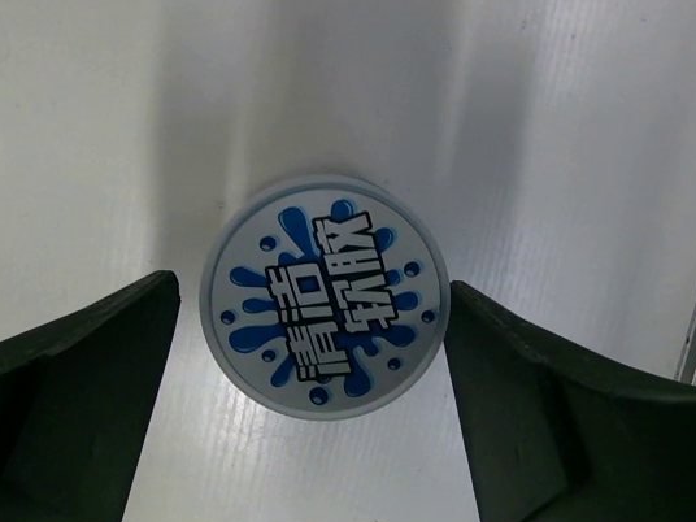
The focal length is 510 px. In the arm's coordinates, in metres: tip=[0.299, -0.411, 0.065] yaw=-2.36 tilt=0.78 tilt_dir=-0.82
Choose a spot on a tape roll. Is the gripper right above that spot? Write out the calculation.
Tape roll: at (323, 314)
Spot straight below the gripper: (306, 289)
Offset right in the image ≈ 0.005 m
Offset up in the image ≈ -0.004 m
Image right, in the arm's axes = (cos(yaw), sin(yaw)) = (cos(-2.36), sin(-2.36)) = (-0.710, -0.704)
Image up, in the arm's axes = (-sin(yaw), cos(yaw)) = (0.704, -0.710)
Move = offset right × image right + offset up × image up = 0.005 × (-0.710, -0.704) + (-0.004) × (0.704, -0.710) = (-0.006, -0.001) m
New position = tip + move = (0.299, -0.411) + (-0.006, -0.001) = (0.293, -0.412) m
Length of the move = √((-0.006)² + (-0.001)²) = 0.006 m
Lined up (within 0.02 m)? 0.006 < 0.02, so yes
